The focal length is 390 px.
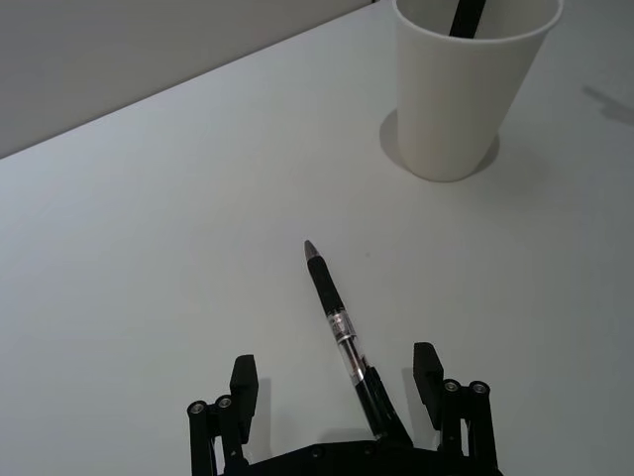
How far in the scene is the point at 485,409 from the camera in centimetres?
15.1

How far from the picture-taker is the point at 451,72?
229mm

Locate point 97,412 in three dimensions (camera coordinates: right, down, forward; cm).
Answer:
(-12.5, 10.2, 21.9)

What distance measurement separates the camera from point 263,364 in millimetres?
234

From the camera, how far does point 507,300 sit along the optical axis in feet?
0.844

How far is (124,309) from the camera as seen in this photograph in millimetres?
255

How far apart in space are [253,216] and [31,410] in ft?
0.585

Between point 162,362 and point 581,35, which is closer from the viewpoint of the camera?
point 162,362

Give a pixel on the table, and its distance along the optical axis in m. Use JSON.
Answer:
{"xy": [148, 247], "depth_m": 0.285}

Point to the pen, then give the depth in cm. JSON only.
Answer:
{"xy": [328, 293], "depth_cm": 25.1}

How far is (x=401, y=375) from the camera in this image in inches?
9.08

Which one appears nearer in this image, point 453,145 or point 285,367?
point 285,367

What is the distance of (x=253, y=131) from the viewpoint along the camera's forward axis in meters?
0.356

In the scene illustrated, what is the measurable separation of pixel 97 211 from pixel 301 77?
0.231 m

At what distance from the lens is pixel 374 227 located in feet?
0.962

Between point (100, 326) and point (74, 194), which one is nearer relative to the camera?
point (100, 326)

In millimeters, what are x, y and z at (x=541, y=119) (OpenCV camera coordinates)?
(208, -105, 361)

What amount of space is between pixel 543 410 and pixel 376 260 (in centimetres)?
13.2

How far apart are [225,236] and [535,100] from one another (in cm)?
32.3
